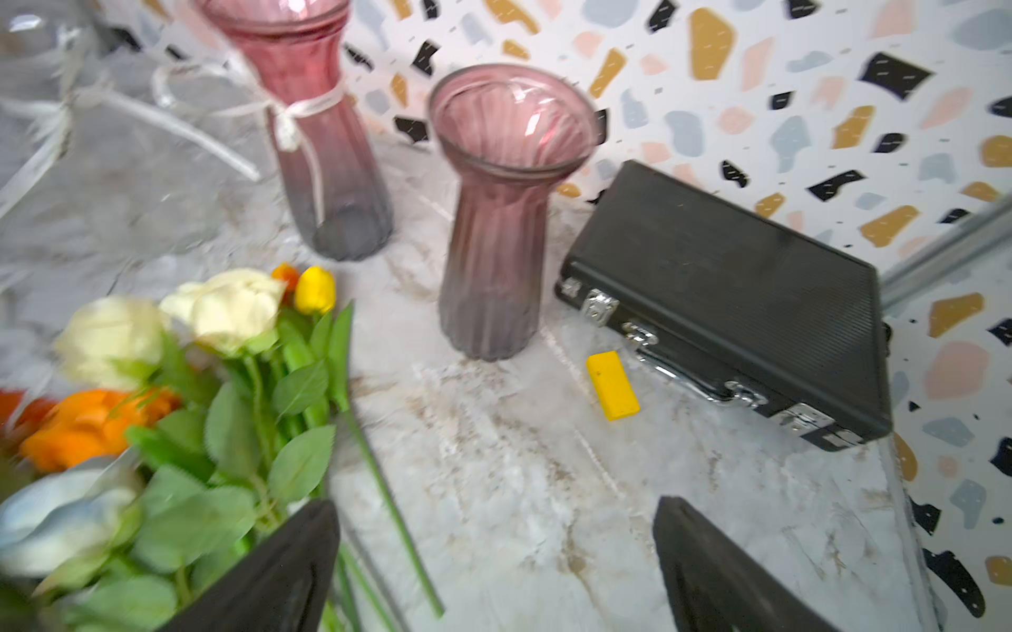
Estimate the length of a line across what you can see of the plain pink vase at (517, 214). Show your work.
Physical size ≈ 20.5 cm
Edge pixels: (510, 65), (524, 346)
Size in pixels = √((524 - 510)² + (346 - 65)²) = 281 px
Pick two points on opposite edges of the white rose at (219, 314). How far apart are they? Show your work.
Physical size ≈ 5.6 cm
Edge pixels: (213, 347), (227, 271)
Size in pixels = √((227 - 213)² + (347 - 271)²) = 77 px
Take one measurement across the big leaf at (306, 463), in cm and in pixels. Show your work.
Physical size ≈ 3.3 cm
Edge pixels: (282, 449), (323, 474)
Size in pixels = √((323 - 282)² + (474 - 449)²) = 48 px
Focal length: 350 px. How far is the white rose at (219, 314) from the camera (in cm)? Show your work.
Distance = focal length · physical size / size in pixels = 350 · 5.6 / 77 = 25.5 cm
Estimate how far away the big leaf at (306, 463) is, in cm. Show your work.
Distance = focal length · physical size / size in pixels = 350 · 3.3 / 48 = 24.1 cm
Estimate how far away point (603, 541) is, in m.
0.286
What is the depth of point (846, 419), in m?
0.293
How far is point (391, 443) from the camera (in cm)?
30.7
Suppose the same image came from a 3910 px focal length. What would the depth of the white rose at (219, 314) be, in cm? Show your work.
Distance = focal length · physical size / size in pixels = 3910 · 5.6 / 77 = 284.4 cm
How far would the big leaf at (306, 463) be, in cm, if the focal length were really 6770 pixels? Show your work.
Distance = focal length · physical size / size in pixels = 6770 · 3.3 / 48 = 465.4 cm
